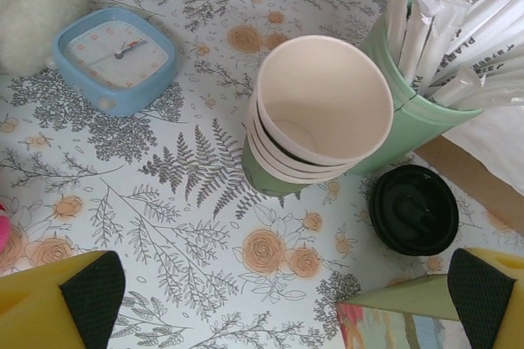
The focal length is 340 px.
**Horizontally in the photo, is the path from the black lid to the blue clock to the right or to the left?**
left

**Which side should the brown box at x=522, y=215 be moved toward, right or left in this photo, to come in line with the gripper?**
left

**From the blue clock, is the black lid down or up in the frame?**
down

